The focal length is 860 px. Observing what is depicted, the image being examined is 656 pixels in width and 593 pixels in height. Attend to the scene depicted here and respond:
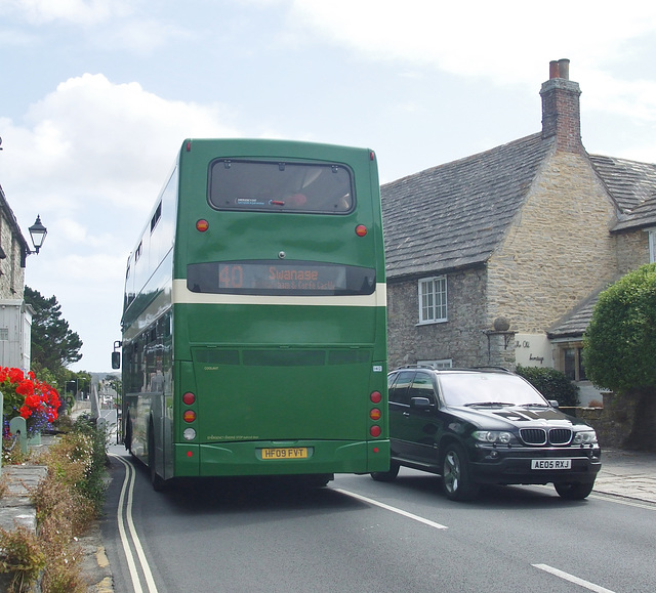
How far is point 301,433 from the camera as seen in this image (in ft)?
36.2

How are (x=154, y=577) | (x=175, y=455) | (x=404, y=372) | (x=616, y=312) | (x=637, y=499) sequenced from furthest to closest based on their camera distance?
(x=616, y=312)
(x=404, y=372)
(x=637, y=499)
(x=175, y=455)
(x=154, y=577)

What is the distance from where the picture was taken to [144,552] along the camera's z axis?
8.62m

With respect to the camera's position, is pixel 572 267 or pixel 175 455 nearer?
pixel 175 455

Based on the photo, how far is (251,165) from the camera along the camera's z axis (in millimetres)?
11195

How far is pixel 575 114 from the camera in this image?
29531mm

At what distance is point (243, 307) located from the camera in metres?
10.9

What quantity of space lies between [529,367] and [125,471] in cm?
1300

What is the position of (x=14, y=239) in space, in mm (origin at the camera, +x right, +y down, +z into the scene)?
(-11597, -2126, 31922)

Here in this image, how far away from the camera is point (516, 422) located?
11.7m

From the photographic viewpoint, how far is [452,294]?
28000 mm

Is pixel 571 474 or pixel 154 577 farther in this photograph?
pixel 571 474

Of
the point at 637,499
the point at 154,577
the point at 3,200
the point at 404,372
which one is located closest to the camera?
the point at 154,577

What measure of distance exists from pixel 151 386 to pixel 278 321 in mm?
4005

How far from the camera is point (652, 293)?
62.3 feet

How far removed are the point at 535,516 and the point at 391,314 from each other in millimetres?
20612

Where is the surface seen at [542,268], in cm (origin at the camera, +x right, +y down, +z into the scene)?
(697, -90, 2797)

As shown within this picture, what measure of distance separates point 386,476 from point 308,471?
4.46 meters

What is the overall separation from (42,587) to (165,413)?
18.5 ft

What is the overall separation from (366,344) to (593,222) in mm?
20141

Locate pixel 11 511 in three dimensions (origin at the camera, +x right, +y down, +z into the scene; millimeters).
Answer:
(-2637, 1795, 7188)

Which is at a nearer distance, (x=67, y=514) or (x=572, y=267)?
(x=67, y=514)

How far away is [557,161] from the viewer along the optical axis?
28797 millimetres
